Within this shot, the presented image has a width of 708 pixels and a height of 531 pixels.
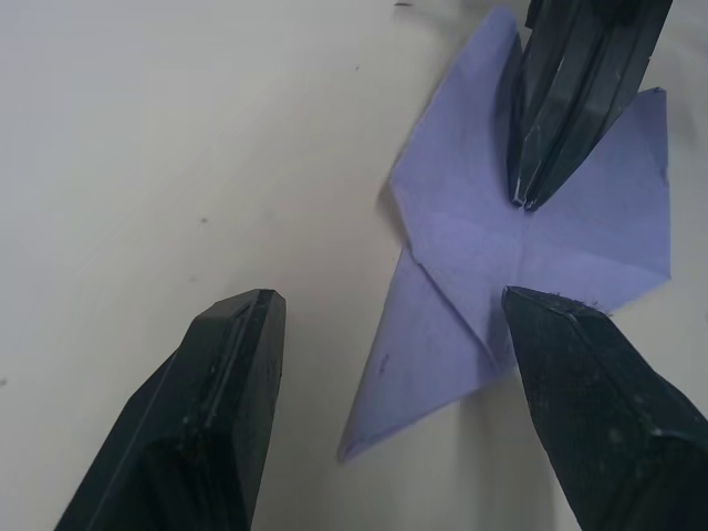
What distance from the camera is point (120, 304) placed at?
0.101 metres

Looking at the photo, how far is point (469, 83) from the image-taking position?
0.454ft

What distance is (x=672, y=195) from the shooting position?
0.138 m

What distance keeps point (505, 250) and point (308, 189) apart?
0.056 meters

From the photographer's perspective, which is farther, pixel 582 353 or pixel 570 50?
pixel 570 50

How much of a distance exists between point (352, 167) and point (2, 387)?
97mm

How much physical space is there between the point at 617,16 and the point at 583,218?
56 mm

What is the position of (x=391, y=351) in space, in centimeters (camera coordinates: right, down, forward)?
(0.9, 2.0, 10.2)

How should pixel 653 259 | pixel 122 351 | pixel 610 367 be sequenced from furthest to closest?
pixel 653 259, pixel 122 351, pixel 610 367

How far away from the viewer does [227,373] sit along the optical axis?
6.3 cm

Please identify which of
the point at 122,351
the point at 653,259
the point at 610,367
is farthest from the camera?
the point at 653,259

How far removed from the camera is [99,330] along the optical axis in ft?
0.321

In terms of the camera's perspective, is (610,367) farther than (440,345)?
No

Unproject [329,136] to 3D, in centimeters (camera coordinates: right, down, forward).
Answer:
(-0.8, -3.8, 13.0)

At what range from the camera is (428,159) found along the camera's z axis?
126 millimetres

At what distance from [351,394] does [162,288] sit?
5.1cm

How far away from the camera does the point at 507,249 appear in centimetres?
11.8

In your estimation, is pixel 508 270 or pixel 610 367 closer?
pixel 610 367

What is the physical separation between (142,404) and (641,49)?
0.148 metres

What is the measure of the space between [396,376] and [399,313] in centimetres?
1.5

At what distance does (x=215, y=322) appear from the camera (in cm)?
7.3

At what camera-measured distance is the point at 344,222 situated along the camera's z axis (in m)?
0.116

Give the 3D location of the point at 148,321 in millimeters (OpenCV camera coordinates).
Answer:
(-47, 13, 100)
